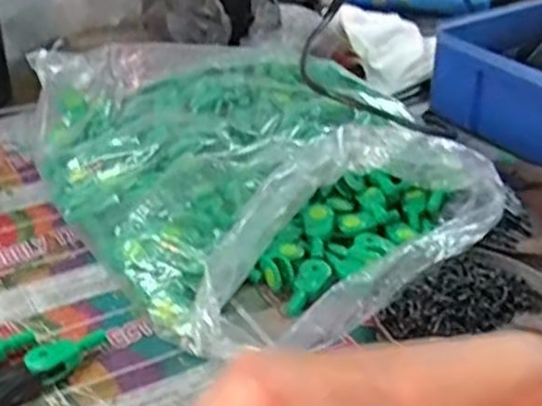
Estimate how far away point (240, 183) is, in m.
0.470
